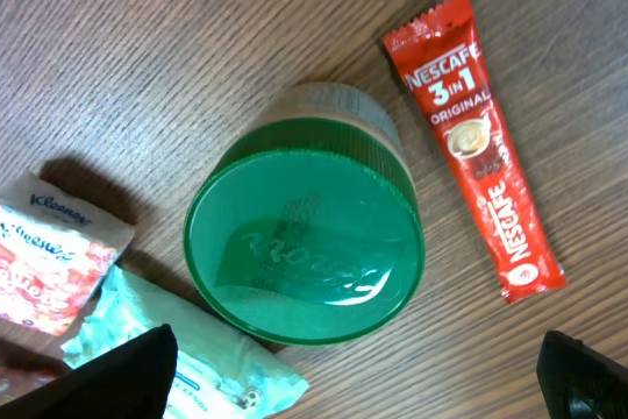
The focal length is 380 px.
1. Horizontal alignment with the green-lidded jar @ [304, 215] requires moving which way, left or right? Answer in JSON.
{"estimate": "left"}
